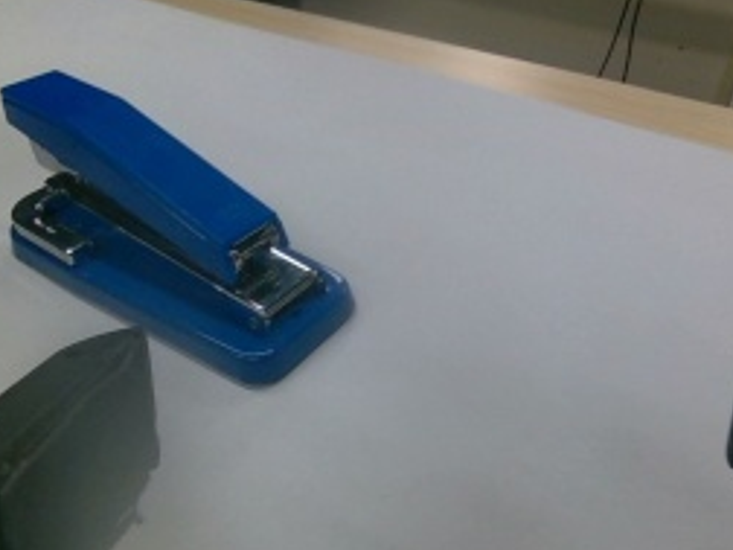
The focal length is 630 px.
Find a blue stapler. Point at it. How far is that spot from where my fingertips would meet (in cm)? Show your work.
Where the fingertips would meet: at (436, 347), depth ≈ 11.2 cm
Blue stapler: at (141, 228), depth ≈ 20.7 cm
Ahead = object depth - fingertip depth = 20.7 - 11.2 = 9.5 cm
Right of the fingertips ≈ -8.9 cm
Down from the fingertips ≈ -3.3 cm
Distance = √(ahead² + right² + down²) = √(9.5² + (-8.9)² + (-3.3)²) = 13.4 cm
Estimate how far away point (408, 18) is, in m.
1.502
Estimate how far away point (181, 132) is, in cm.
31.2
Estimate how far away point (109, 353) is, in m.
0.078
